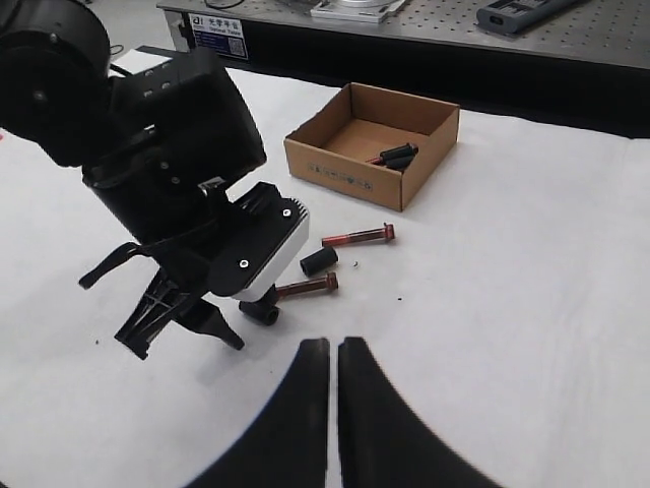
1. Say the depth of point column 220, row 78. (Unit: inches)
10.4
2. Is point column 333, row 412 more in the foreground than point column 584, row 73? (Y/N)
Y
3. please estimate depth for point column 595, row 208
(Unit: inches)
20.0
